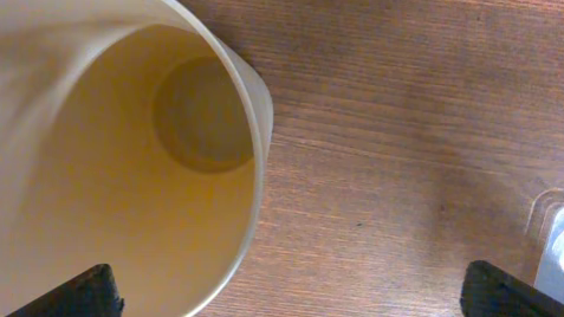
Determine whether pixel (x=517, y=263) is located at a distance greater than 20 inches from the camera.
1. Yes 2. No
=> 2. No
Could you estimate how far pixel (x=480, y=308) is from the camera?
1. 3.4 inches 2. 7.4 inches
=> 1. 3.4 inches
please estimate depth for pixel (x=404, y=206)
1. 10.0 inches 2. 21.0 inches 3. 44.2 inches
=> 1. 10.0 inches
Pixel (x=517, y=263) is how far from pixel (x=480, y=308)?
1. 8.2 inches 2. 16.4 inches 3. 4.1 inches
=> 1. 8.2 inches
Along the viewing direction, how far away is pixel (x=505, y=269)?
1. 5.2 inches 2. 10.2 inches 3. 19.8 inches
=> 2. 10.2 inches
